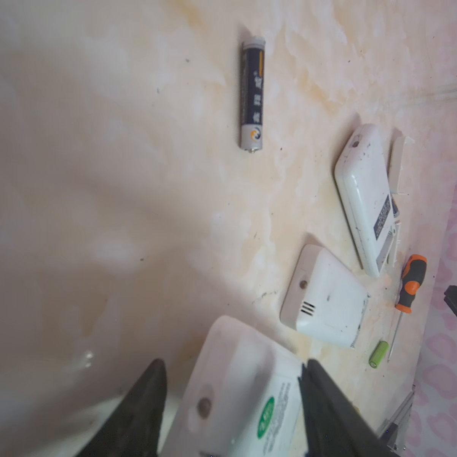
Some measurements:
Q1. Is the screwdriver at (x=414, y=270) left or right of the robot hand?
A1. Relative to my fingers, the screwdriver at (x=414, y=270) is on my right.

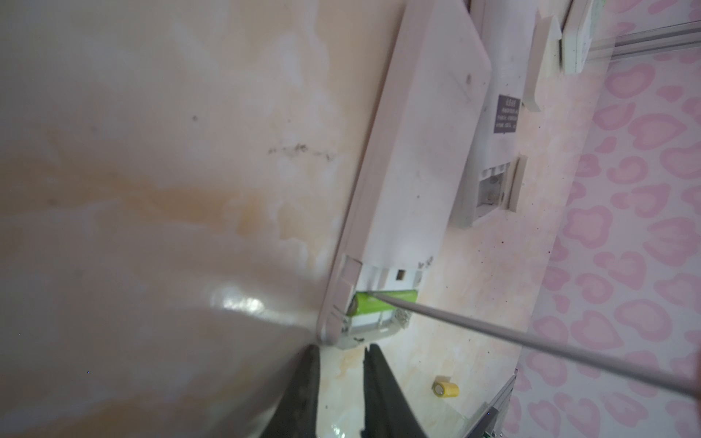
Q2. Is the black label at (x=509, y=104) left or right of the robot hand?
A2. Relative to my fingers, the black label at (x=509, y=104) is on my right.

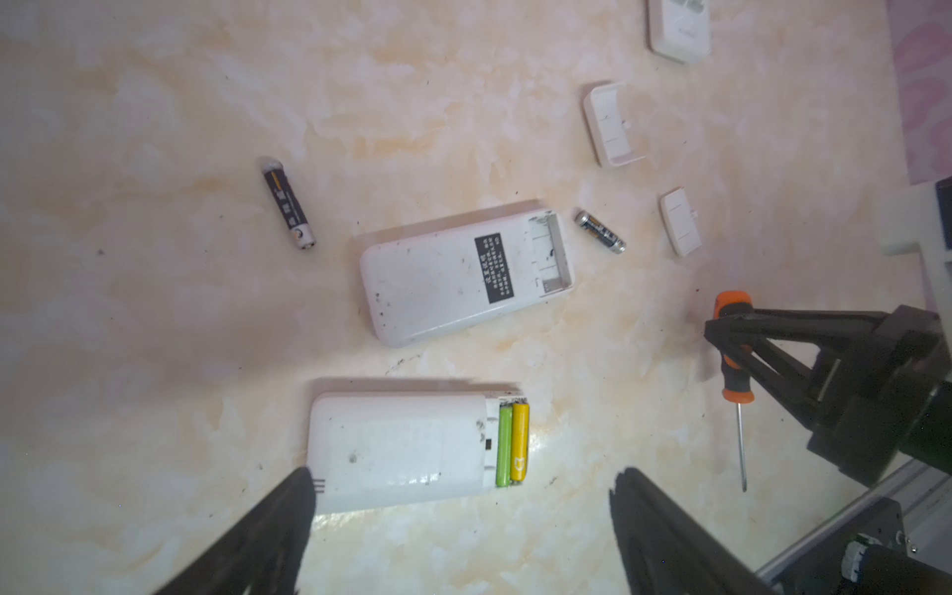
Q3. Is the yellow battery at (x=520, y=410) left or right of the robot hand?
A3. Relative to my fingers, the yellow battery at (x=520, y=410) is on my right.

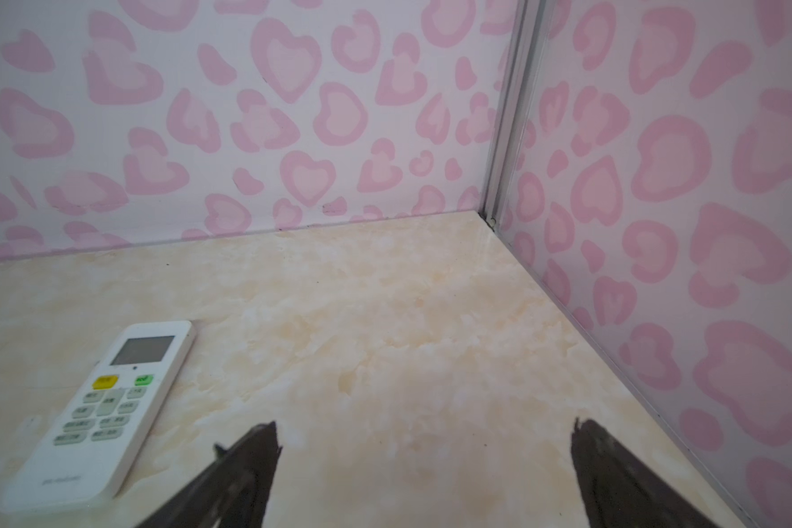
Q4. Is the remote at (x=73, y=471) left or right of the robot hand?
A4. Relative to my fingers, the remote at (x=73, y=471) is on my left.

